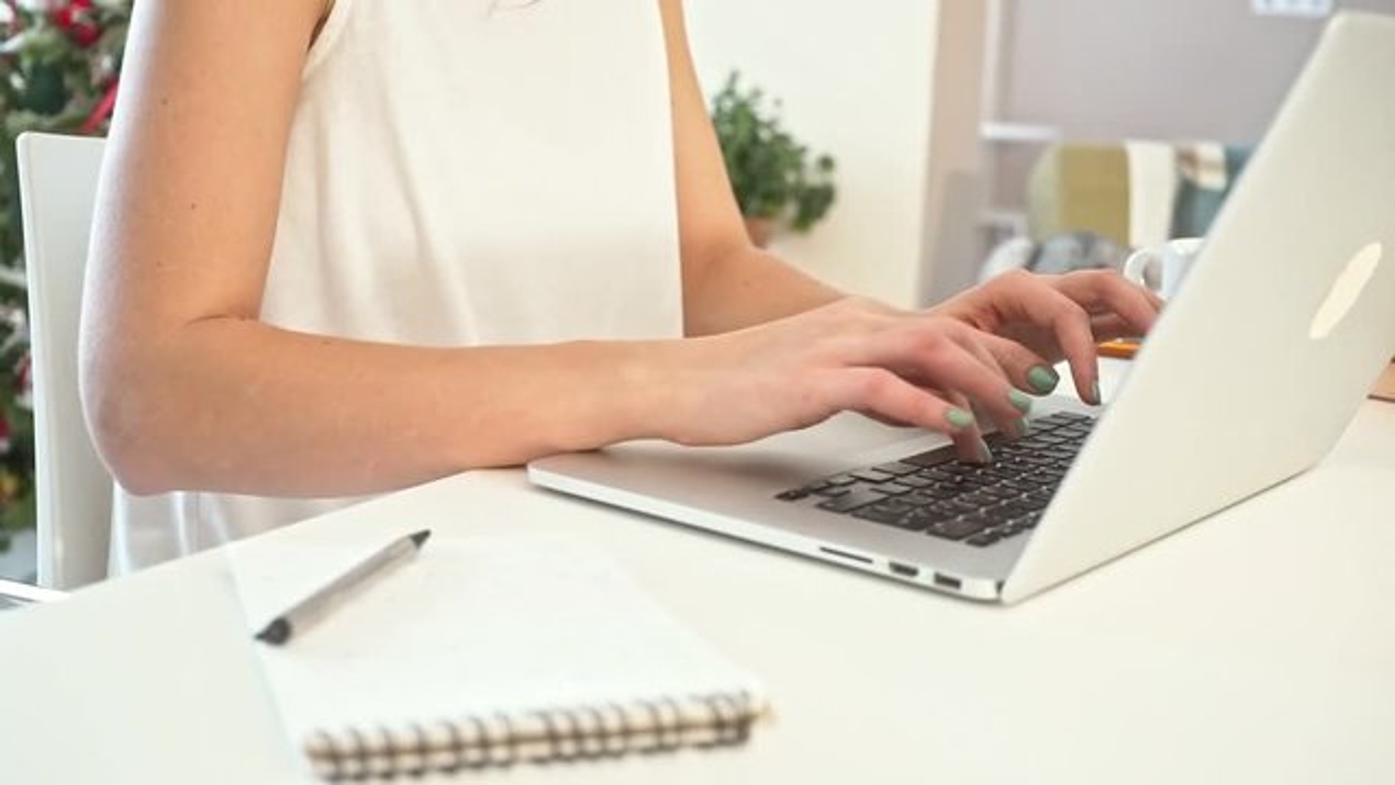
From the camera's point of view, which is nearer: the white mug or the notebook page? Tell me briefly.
The notebook page, I think.
